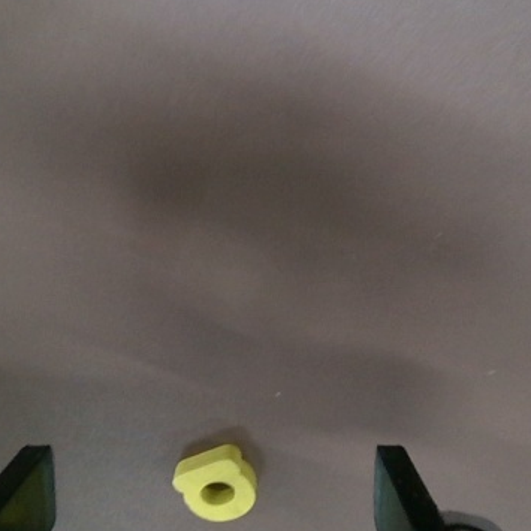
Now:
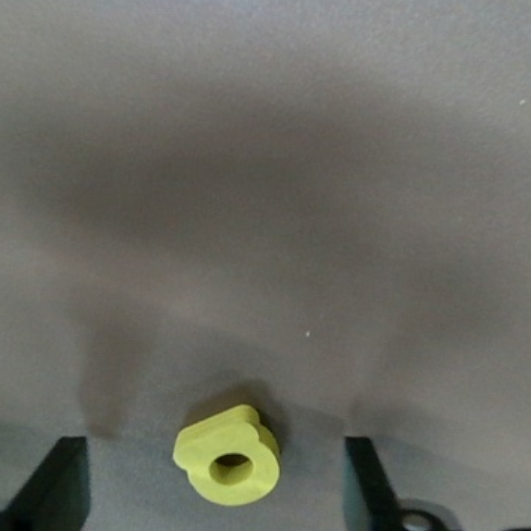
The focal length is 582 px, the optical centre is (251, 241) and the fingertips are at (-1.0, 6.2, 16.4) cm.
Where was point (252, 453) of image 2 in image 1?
[234, 482]
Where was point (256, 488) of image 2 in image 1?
[237, 508]
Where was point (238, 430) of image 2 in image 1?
[224, 464]
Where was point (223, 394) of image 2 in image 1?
[213, 435]
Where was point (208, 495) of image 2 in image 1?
[200, 513]
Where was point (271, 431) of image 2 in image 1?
[250, 464]
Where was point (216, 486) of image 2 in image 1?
[205, 506]
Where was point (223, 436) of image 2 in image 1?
[212, 469]
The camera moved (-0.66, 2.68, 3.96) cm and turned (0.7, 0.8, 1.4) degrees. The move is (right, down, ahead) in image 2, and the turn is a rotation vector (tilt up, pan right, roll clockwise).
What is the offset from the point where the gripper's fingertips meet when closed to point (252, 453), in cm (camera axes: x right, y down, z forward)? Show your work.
Same point in image 1: (234, 482)
Lens distortion: small
With the camera's turn undone = (234, 482) rotated by (-0.7, -0.8, -1.4) degrees = (232, 491)
Shift in y = 491 - 453 = 38 px
Pixels from centre = 491 - 241 = 250 px
Depth = (focal length × move down - pixels from centre × move ahead) / shift = (582 × 2.68 - 250 × 3.96) / 38 = (1559.76 - 990) / 38 = 569.76 / 38 = 15.0 cm
Right of the camera = (x - centre x) × depth / focal length = (252 - 251) × 15.0 / 582 = 0.0 cm
Down from the camera = (y - centre y) × depth / focal length = (453 - 241) × 15.0 / 582 = 5.5 cm
From the fingertips = (right, down, depth) - fingertips = (0.0, 5.5, 15.0) - (-1.0, 6.2, 16.4) = (1.0, -0.7, -1.4) cm
Is that point where the fingertips would close? yes
